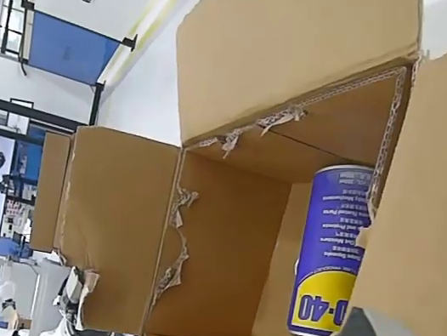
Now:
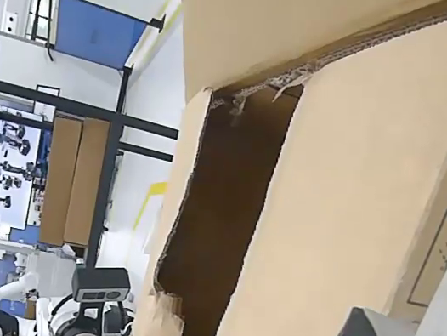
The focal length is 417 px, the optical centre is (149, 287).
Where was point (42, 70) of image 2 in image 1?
[15, 83]
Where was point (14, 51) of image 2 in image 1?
out of view
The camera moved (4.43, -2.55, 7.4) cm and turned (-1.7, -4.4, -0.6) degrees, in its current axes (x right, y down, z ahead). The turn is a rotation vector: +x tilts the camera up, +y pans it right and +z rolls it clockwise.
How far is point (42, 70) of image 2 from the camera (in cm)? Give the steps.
Same point in image 1: (15, 83)
Lens distortion: too large to triangulate
Depth: about 364.2 cm
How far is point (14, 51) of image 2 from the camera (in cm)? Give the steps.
Same point in image 1: out of view, so can't triangulate
Depth: about 356.0 cm
